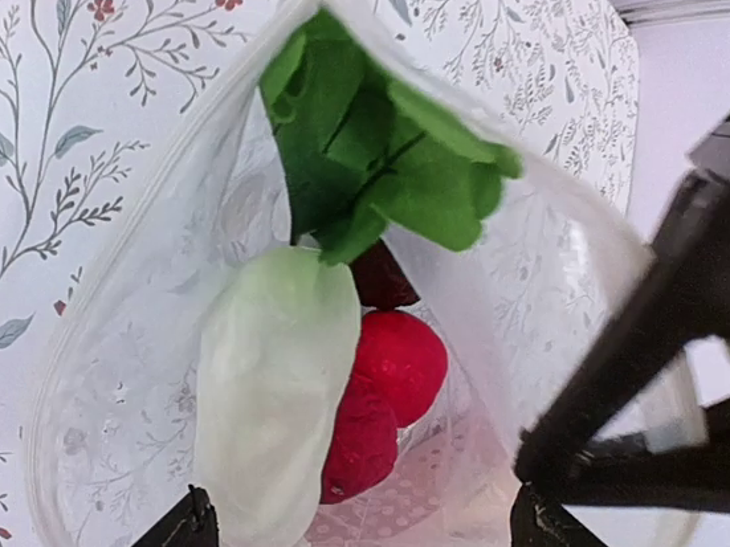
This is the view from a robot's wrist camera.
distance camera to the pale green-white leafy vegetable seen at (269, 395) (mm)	138
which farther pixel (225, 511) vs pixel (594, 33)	pixel (594, 33)
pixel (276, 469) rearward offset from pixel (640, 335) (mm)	81
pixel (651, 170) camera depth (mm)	552
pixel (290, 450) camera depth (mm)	144
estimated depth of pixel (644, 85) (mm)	572
